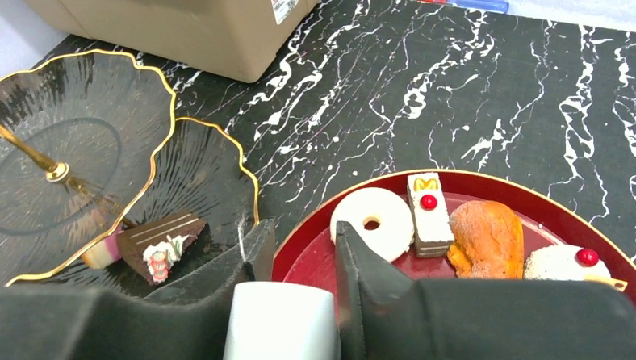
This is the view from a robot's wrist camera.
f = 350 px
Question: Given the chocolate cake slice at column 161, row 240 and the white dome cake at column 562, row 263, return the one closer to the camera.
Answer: the white dome cake

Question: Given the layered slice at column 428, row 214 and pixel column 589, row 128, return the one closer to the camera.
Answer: the layered slice at column 428, row 214

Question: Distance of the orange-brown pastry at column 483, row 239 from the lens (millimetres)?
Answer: around 274 mm

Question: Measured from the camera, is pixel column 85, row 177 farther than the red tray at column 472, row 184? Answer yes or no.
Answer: no

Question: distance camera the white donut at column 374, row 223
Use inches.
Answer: around 12.0 in

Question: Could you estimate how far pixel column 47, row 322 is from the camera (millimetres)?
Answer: around 31 mm

